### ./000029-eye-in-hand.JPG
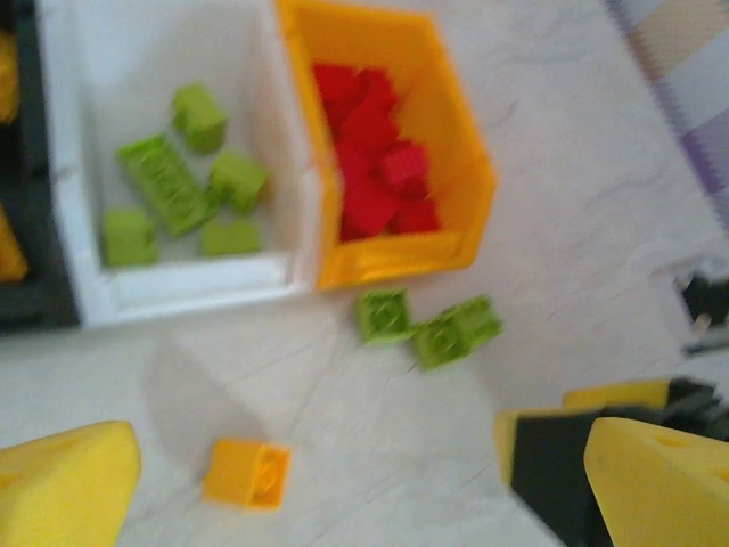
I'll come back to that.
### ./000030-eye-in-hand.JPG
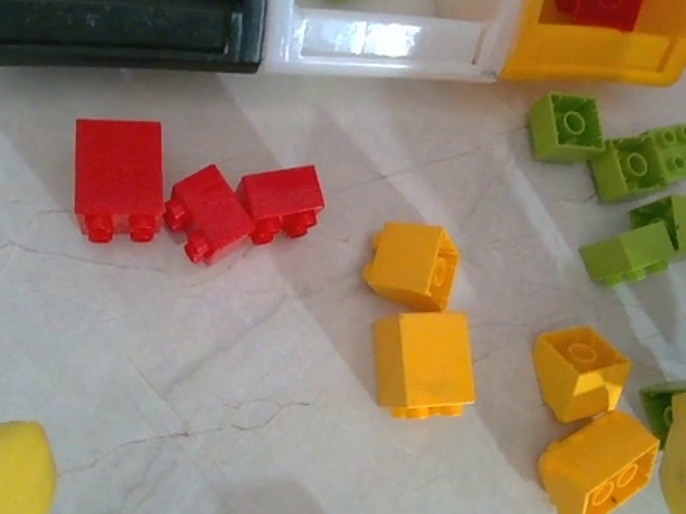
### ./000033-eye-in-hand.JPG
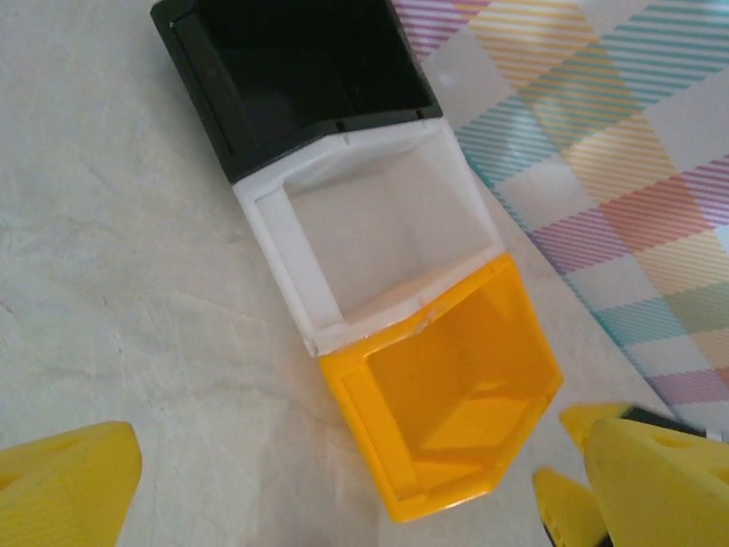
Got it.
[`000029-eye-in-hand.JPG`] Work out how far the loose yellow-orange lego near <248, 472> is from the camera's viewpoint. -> ~224 millimeters.
